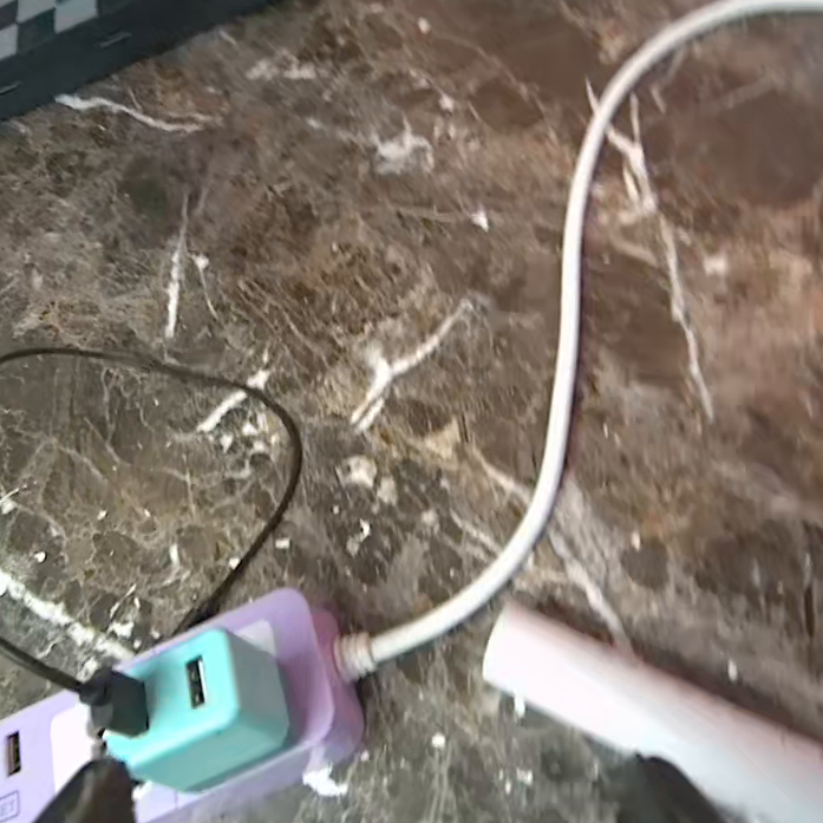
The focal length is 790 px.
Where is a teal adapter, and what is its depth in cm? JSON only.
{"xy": [215, 681], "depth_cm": 21.3}
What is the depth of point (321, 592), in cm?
29.7
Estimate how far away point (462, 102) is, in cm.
39.7
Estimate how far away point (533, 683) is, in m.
0.242
